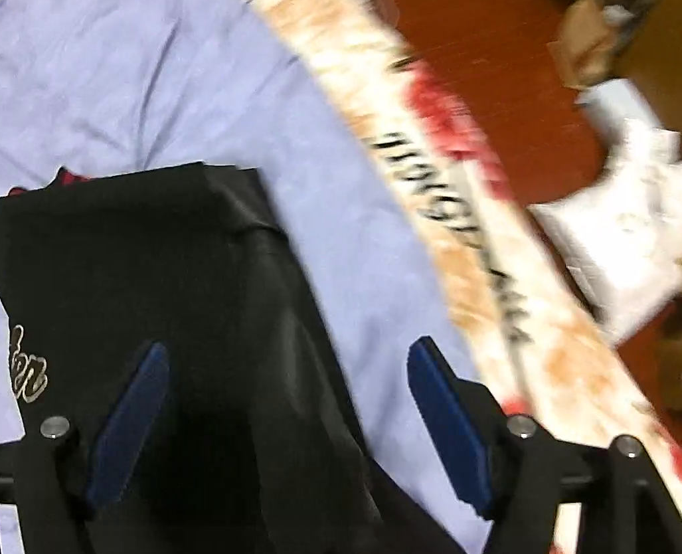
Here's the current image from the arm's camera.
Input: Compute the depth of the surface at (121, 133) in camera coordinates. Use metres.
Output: 0.349 metres
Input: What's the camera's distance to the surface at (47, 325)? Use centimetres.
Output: 25.1 centimetres
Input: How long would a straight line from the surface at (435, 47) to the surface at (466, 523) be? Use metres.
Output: 1.103 metres
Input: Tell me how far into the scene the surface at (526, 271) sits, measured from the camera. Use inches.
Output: 15.3 inches
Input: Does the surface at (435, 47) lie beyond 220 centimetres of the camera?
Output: no
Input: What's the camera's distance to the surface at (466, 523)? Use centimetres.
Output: 26.3 centimetres
